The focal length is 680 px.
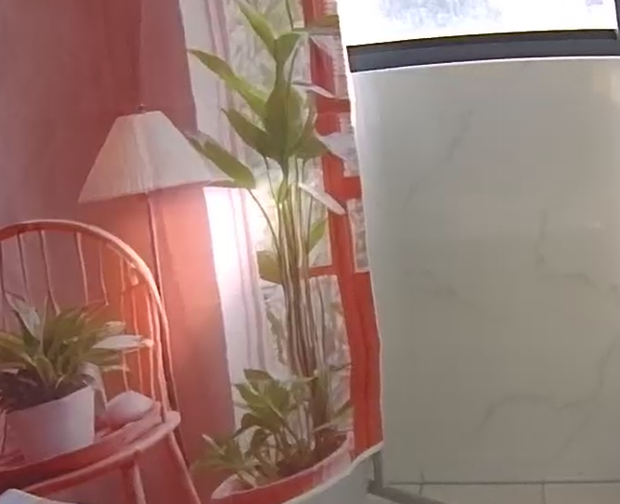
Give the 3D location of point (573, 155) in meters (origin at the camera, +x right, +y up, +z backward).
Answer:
(0.546, 0.216, -1.381)

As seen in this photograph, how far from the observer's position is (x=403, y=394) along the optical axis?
1.524 metres

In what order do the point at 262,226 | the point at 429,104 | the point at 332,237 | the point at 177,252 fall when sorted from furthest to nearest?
the point at 429,104 > the point at 332,237 > the point at 262,226 > the point at 177,252

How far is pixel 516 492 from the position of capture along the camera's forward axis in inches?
58.33

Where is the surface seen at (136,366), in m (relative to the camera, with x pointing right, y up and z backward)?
(-0.260, -0.166, -1.008)

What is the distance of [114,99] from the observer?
3.186 ft

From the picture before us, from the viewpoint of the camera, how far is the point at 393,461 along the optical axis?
60.83 inches

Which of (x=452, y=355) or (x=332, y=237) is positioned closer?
(x=332, y=237)

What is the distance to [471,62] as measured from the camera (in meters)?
1.402

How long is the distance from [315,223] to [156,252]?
34.4cm

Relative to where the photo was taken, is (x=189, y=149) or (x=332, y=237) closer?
(x=189, y=149)

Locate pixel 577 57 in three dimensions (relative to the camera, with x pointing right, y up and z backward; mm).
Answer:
(553, 426, -1349)

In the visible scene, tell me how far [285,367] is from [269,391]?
0.055 meters

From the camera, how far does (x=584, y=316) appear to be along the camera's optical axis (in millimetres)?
1421

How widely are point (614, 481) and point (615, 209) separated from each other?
2.071 ft

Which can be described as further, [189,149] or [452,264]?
[452,264]

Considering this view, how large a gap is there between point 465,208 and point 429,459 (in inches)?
22.75

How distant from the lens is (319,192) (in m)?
1.276

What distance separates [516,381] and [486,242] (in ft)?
1.039

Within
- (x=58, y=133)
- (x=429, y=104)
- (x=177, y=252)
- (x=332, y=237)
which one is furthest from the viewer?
(x=429, y=104)

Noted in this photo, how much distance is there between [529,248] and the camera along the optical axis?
1430 millimetres

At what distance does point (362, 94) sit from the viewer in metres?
1.464

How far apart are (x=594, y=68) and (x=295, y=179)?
679mm
